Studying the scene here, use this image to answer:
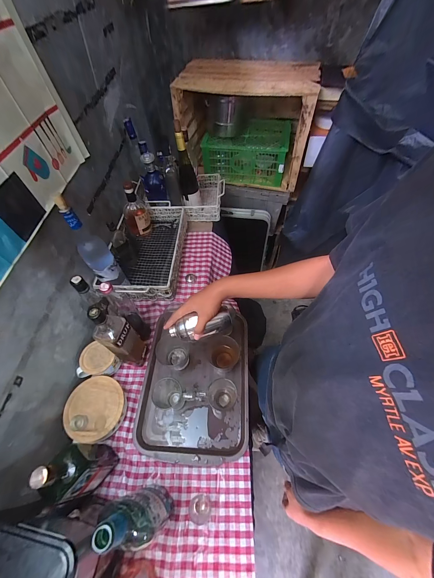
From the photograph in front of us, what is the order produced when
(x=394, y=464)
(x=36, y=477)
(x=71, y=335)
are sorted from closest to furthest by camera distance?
(x=394, y=464), (x=36, y=477), (x=71, y=335)

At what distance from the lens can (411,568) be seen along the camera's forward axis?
0.286 m

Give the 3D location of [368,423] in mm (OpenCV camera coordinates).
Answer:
(148, 131, 225)

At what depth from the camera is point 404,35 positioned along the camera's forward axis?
27.07 inches

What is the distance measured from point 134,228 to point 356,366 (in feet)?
3.077

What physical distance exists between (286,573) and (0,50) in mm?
1808

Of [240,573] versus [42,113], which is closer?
[240,573]

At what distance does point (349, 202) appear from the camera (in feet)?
3.748

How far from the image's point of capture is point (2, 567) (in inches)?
12.57

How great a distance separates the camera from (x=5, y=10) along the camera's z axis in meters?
0.458

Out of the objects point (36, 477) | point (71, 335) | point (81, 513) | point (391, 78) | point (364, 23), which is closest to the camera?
point (36, 477)

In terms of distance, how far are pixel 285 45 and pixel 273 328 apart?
1.443m

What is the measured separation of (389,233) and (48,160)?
732 mm

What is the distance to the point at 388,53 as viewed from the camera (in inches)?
28.17

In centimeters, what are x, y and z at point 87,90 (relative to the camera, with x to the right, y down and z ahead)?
(-40.0, -61.3, 71.6)

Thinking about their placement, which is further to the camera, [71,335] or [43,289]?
[71,335]

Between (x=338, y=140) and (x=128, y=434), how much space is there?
48.94 inches

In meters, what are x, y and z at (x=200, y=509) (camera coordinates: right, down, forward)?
(-0.038, 0.498, 0.524)

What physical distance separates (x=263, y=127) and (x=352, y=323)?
51.67 inches

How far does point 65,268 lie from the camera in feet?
2.074

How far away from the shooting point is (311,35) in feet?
3.319

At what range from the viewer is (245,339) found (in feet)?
2.390

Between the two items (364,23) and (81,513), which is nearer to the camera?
(81,513)
